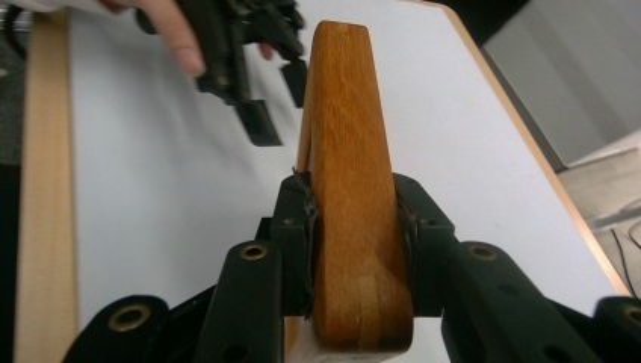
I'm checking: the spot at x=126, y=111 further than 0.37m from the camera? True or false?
false
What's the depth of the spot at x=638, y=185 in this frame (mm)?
Depth: 1846mm.
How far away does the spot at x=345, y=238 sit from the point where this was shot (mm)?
Maybe 81mm.
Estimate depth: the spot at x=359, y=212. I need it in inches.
The depth is 3.4in.
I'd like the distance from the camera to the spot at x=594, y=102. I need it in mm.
Around 1417mm.
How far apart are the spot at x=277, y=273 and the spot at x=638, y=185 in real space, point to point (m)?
About 2.537m.
